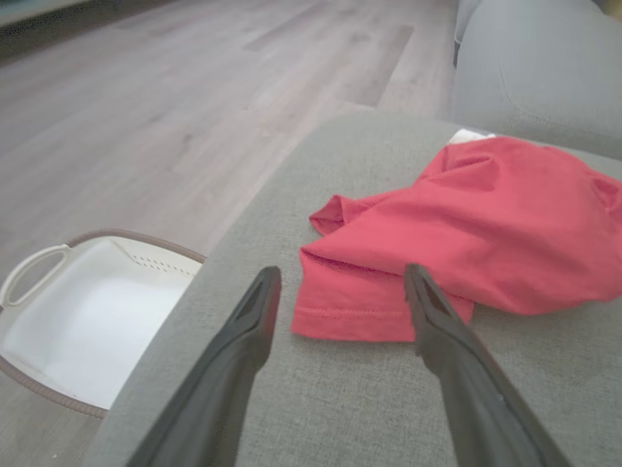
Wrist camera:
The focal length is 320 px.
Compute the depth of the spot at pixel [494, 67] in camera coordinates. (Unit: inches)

25.4 in

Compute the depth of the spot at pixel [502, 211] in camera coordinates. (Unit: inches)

7.0 in

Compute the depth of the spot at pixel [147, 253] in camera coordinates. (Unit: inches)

21.9 in

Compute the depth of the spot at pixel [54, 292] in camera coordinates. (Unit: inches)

20.2 in

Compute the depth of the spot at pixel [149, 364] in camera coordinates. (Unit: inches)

8.0 in

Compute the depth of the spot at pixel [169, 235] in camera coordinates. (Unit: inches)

29.6 in

